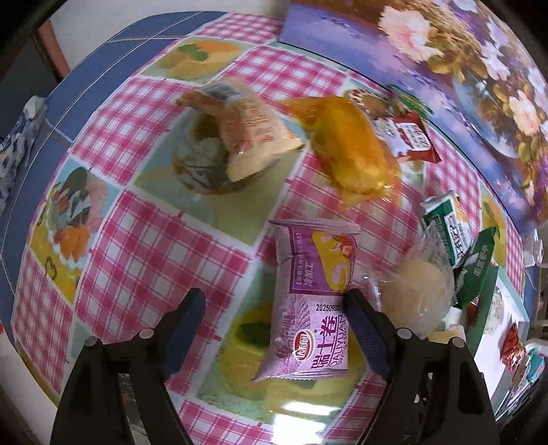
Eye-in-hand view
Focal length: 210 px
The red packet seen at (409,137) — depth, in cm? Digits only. 15.4
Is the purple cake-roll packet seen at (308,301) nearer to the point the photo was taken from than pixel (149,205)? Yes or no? Yes.
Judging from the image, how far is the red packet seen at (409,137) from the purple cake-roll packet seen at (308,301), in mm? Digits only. 177
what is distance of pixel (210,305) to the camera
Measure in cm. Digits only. 13.3
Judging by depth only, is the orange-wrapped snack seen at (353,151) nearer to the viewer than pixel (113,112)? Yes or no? Yes.
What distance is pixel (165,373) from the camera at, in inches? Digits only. 2.2
